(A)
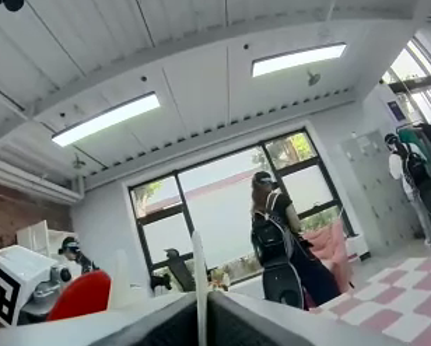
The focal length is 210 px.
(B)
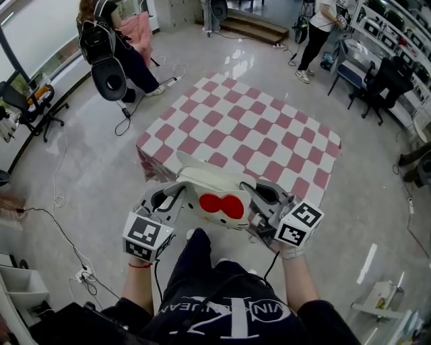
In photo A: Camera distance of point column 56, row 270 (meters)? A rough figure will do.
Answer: 0.2
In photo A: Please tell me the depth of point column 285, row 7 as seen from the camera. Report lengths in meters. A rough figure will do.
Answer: 1.9
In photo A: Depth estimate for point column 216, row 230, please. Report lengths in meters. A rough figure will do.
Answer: 3.6
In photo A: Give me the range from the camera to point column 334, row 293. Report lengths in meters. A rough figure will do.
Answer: 1.4
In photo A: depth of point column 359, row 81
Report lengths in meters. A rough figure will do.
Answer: 3.6
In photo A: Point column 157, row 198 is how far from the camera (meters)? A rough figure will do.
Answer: 3.8
